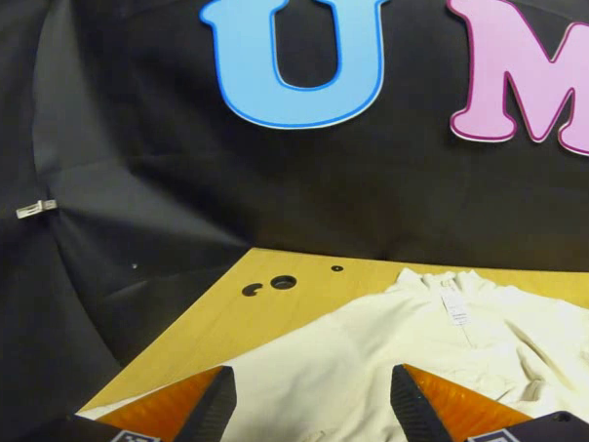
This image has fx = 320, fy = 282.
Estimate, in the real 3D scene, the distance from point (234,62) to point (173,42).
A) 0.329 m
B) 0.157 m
B
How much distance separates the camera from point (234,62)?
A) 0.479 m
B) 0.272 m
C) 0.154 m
A
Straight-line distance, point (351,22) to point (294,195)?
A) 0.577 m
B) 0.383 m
B
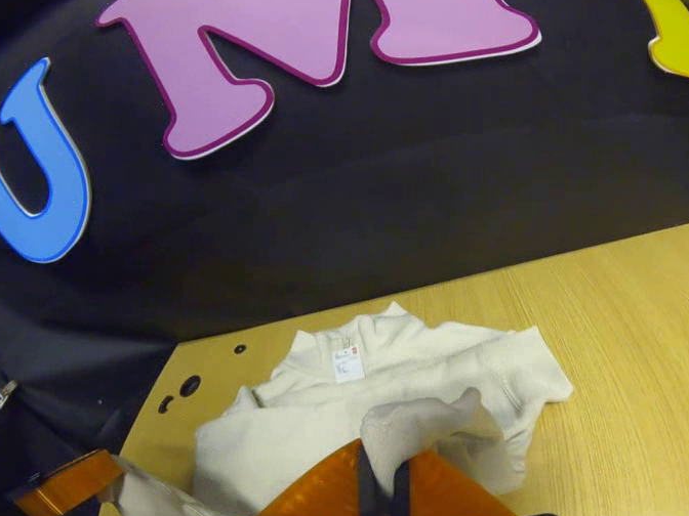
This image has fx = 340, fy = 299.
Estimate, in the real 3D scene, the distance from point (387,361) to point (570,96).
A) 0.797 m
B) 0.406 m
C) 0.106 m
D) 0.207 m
B
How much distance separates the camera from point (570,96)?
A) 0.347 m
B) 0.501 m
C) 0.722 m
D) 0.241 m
D
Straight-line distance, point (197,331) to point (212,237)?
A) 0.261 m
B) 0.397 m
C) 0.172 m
A
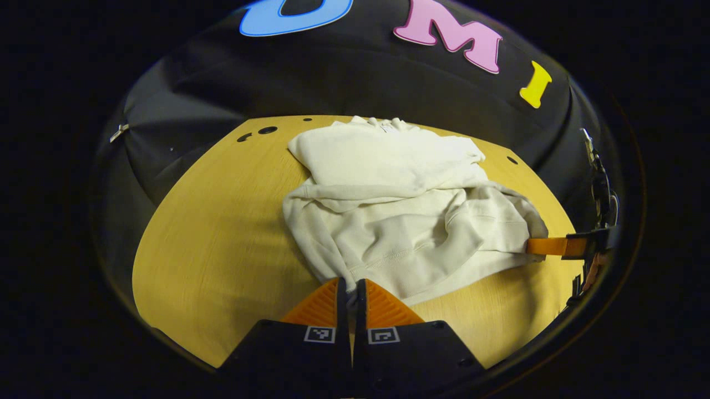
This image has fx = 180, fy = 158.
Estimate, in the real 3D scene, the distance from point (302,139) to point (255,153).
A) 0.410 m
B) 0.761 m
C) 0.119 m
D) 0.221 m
C
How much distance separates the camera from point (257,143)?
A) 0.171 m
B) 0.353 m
B
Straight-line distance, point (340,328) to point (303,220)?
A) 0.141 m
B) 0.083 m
A
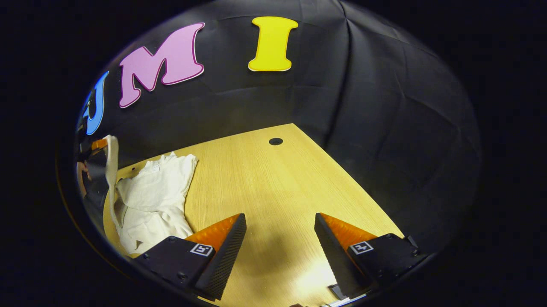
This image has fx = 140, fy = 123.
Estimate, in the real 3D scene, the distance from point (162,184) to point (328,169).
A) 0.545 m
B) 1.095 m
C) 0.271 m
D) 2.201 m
A
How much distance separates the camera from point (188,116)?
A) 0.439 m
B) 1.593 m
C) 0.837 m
A
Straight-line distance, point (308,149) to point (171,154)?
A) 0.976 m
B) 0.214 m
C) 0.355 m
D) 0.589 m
D
